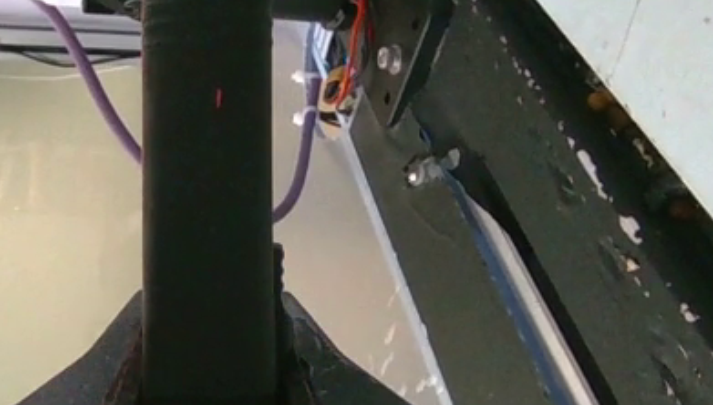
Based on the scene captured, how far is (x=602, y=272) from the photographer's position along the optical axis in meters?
0.251

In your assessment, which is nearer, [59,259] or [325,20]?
[325,20]

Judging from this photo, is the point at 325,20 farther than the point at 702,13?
Yes

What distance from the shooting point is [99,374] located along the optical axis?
3.80 inches

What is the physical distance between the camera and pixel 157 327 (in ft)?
0.312

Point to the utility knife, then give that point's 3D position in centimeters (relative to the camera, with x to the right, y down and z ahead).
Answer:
(206, 46), at (-2.0, -2.0, 10.0)

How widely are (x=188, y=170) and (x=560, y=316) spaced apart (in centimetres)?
19.8

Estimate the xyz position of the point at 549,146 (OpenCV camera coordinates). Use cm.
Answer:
(6.2, -1.8, 27.6)

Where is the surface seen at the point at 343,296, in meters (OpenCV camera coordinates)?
(-0.009, 0.053, 0.447)

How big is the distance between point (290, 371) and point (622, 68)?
7.05 inches

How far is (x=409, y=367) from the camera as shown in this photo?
1.205 feet

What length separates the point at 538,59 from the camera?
295 millimetres

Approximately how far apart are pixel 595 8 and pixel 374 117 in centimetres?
15.3

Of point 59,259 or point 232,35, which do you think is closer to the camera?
point 232,35

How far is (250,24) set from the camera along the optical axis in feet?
0.334

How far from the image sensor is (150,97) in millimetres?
100

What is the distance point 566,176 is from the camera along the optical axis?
0.268 m

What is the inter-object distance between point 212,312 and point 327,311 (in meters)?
0.378
